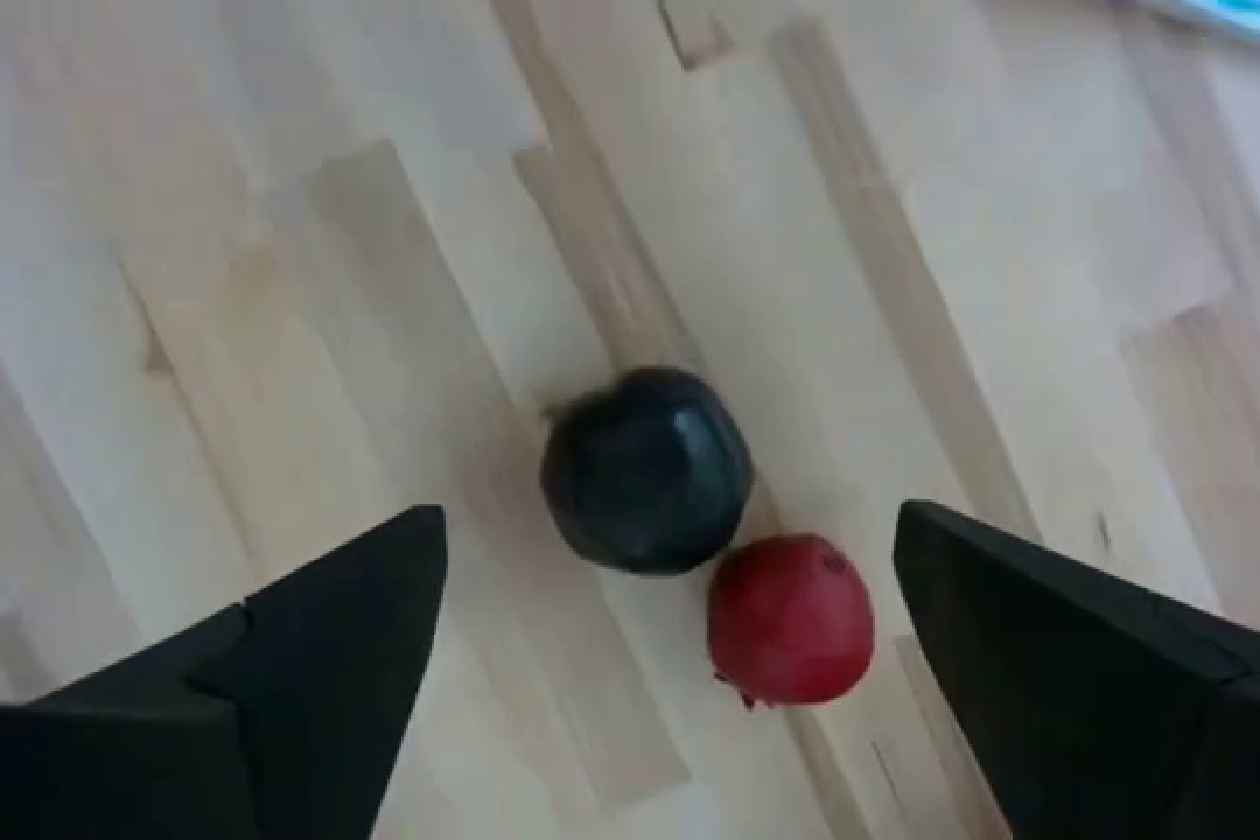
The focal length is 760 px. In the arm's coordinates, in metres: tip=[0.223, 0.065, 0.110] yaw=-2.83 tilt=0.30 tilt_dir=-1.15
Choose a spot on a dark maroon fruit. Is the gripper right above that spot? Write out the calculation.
Dark maroon fruit: at (649, 470)
Going straight down, the gripper lands at: (669, 470)
Offset right in the picture ~ -0.005 m
Offset up in the picture ~ 0.000 m
Picture right, in the arm's axes = (cos(yaw), sin(yaw)) = (cos(-2.83), sin(-2.83)) = (-0.952, -0.307)
Picture up, in the arm's axes = (-sin(yaw), cos(yaw)) = (0.307, -0.952)
Move = offset right * picture right + offset up * picture up = -0.005 * (-0.952, -0.307) + 0.000 * (0.307, -0.952) = (0.005, 0.002) m
Goal = tip + move = (0.223, 0.065) + (0.005, 0.002) = (0.228, 0.067) m
Distance to move = sqrt(0.005**2 + 0.002**2) = 0.005 m
Lined up (within 0.02 m)? 0.005 < 0.02, so yes
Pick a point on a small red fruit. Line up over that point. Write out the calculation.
Small red fruit: at (792, 617)
Going straight down, the gripper lands at: (669, 470)
Offset right in the picture ~ 0.031 m
Offset up in the picture ~ -0.037 m
Picture right, in the arm's axes = (cos(yaw), sin(yaw)) = (cos(-2.83), sin(-2.83)) = (-0.952, -0.307)
Picture up, in the arm's axes = (-sin(yaw), cos(yaw)) = (0.307, -0.952)
Move = offset right * picture right + offset up * picture up = 0.031 * (-0.952, -0.307) + (-0.037) * (0.307, -0.952) = (-0.041, 0.026) m
Goal = tip + move = (0.223, 0.065) + (-0.041, 0.026) = (0.182, 0.091) m
Distance to move = sqrt((-0.041)**2 + 0.026**2) = 0.049 m
Already lined up (within 0.02 m)? 0.049 >= 0.02, so no
